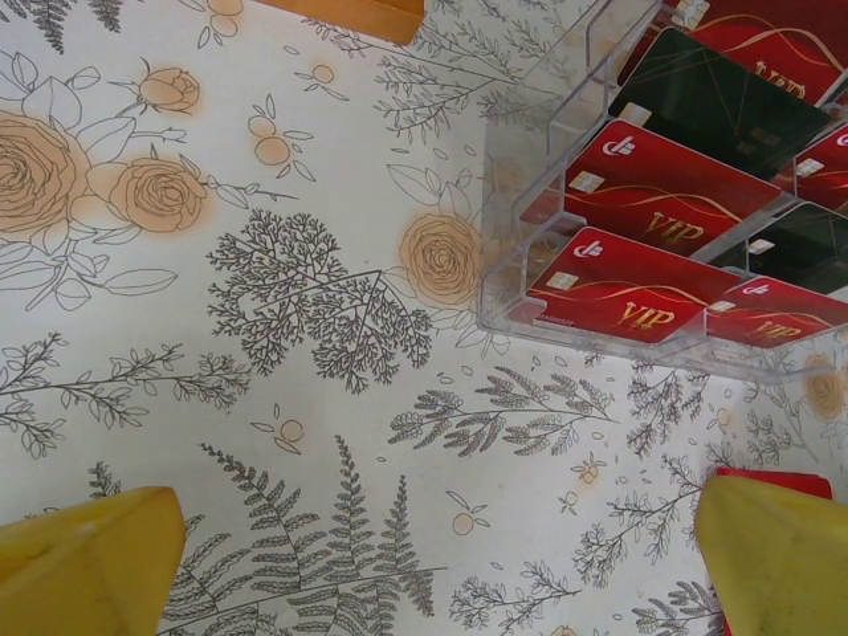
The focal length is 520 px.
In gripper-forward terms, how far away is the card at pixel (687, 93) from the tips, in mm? 118 millimetres
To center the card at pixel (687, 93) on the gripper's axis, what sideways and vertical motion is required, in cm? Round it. right: 8 centimetres / up: 7 centimetres
